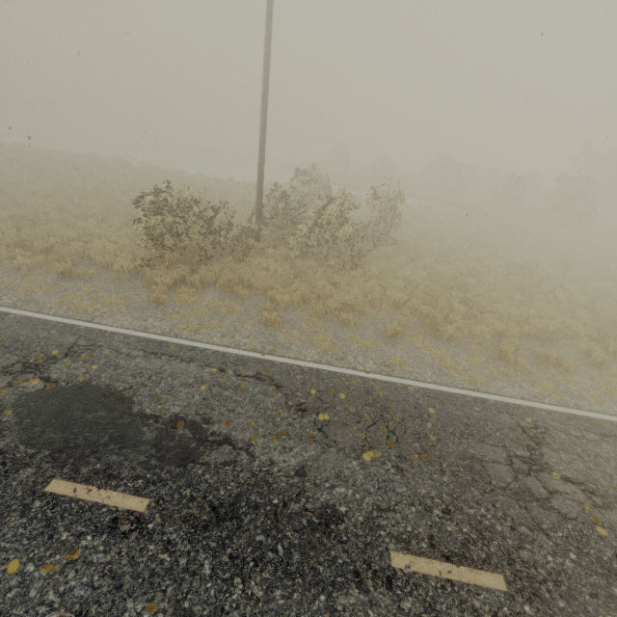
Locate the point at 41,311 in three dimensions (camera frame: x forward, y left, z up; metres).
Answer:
(8.19, 7.07, -0.09)

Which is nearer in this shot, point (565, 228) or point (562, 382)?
point (562, 382)

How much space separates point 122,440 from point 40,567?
5.68 feet

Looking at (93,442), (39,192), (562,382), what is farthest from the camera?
(39,192)

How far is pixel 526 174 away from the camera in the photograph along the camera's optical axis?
33.9 meters

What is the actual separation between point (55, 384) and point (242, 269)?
6302 mm

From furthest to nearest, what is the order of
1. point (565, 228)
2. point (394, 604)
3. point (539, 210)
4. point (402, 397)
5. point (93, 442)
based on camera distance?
1. point (539, 210)
2. point (565, 228)
3. point (402, 397)
4. point (93, 442)
5. point (394, 604)

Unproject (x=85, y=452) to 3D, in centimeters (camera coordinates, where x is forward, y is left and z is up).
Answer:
(495, 358, -231)

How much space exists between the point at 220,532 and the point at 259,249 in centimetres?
1058

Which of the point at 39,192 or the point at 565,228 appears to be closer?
the point at 39,192

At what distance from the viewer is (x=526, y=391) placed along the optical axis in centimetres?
759

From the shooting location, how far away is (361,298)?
9820 millimetres

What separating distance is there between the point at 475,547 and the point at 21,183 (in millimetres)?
23799

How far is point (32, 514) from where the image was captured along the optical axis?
164 inches

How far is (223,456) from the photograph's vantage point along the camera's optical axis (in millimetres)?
5145

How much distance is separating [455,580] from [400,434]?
2.21m

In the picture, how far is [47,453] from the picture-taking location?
488cm

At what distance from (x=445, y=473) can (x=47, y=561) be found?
5780 mm

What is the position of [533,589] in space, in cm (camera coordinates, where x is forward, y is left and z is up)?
(406, -296, -370)

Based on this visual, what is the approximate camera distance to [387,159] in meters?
31.6

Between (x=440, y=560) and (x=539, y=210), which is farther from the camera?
(x=539, y=210)

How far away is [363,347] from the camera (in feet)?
27.7
